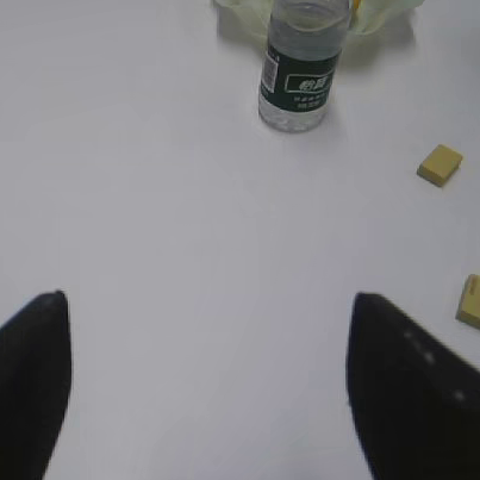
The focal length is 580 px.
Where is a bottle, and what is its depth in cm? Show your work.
Pixel: (311, 11)
Edge pixels: (272, 11), (347, 29)
Apparent size = sqrt((347 - 272)^2 + (29 - 11)^2) = 77 px
Real size ≈ 5.7 cm
Depth = focal length * real size / apparent size = 580 * 5.7 / 77 = 42.9 cm
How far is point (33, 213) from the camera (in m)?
0.438
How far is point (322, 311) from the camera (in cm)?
38.8
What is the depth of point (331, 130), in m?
0.502
